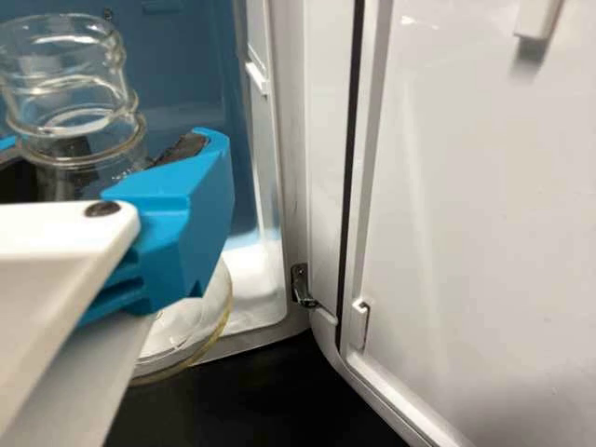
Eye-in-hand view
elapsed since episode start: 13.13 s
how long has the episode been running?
13.13 s

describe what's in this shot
A gripper with blue fingertips holds a clear glass vessel in front of a white cabinet with a blue interior and its door open.

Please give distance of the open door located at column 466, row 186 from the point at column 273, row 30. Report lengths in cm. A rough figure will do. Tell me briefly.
About 10 centimetres, straight-line.

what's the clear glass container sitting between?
It's between the gripper's blue-tipped jaws.

